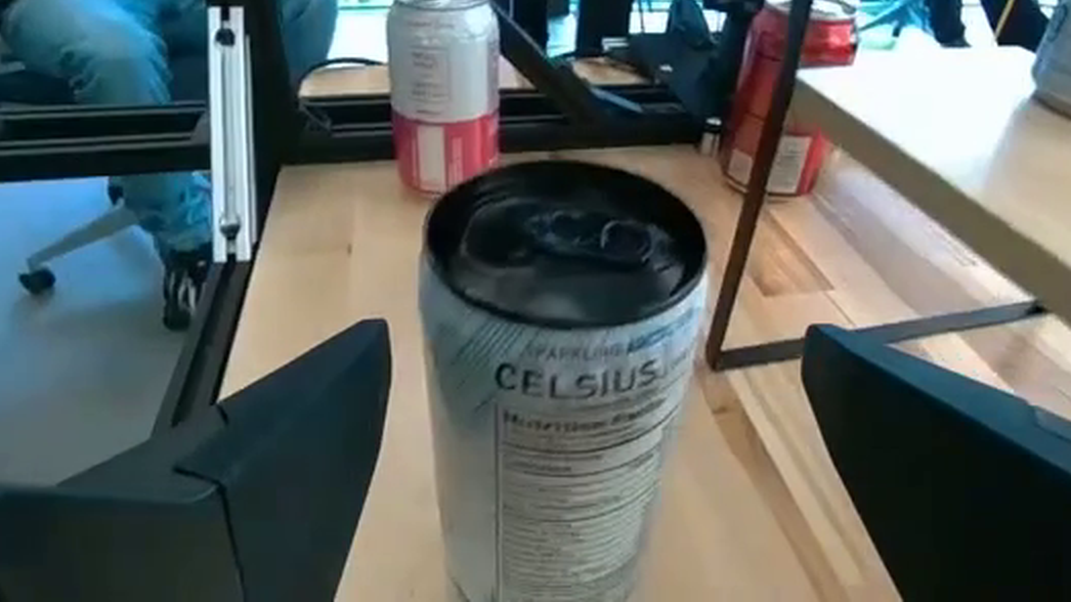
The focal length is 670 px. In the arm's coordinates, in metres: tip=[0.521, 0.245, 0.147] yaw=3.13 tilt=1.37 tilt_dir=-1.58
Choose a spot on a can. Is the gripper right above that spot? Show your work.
Can: at (566, 375)
Spot straight below the gripper: (605, 479)
Error right in the picture ≈ -0.008 m
Error up in the picture ≈ 0.005 m
Picture right, in the arm's axes = (cos(yaw), sin(yaw)) = (cos(3.13), sin(3.13)) = (-1.000, 0.012)
Picture up, in the arm's axes = (-sin(yaw), cos(yaw)) = (-0.012, -1.000)
Move = error right · picture right + error up · picture up = -0.008 · (-1.000, 0.012) + 0.005 · (-0.012, -1.000) = (0.008, -0.005) m
Goal = tip + move = (0.521, 0.245) + (0.008, -0.005) = (0.529, 0.240) m
Distance to move = √(0.008² + (-0.005)²) = 0.009 m
Lined up (within 0.02 m)? 0.009 < 0.02, so yes
